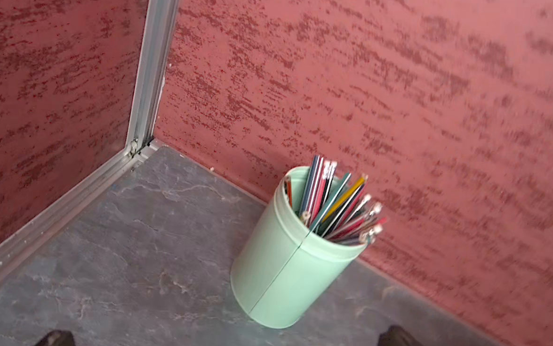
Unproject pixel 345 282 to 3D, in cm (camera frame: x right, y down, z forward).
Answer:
(9.6, 15.2, 50.1)

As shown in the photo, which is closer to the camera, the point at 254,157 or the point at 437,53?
the point at 437,53

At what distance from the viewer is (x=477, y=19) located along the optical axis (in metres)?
0.378

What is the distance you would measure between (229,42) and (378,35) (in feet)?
0.642

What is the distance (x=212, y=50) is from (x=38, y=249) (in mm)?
337

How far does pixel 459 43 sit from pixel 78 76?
1.449 ft

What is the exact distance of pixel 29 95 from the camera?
0.936ft

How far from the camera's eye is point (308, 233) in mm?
301

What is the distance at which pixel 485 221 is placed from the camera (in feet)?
1.628

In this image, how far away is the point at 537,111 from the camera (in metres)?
0.410

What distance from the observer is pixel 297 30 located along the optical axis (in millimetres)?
424

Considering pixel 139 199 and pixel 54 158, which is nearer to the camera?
pixel 54 158

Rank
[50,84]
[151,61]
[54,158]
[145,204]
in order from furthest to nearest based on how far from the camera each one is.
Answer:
[151,61] > [145,204] > [54,158] > [50,84]

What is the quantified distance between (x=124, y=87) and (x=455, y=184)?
0.493m

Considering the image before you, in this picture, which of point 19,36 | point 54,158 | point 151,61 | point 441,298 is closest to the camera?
point 19,36

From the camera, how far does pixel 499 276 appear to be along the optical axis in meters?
0.537

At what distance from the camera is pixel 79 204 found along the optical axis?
39.1 centimetres

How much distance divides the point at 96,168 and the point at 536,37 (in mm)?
588

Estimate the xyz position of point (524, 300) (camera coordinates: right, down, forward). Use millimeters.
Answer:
(361, 177, 548)

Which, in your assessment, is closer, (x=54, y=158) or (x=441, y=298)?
(x=54, y=158)

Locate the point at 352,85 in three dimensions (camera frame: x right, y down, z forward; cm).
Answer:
(9.7, -11.0, 44.3)

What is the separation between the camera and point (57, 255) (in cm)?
32.4

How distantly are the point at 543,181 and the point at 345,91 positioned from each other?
25.8 cm
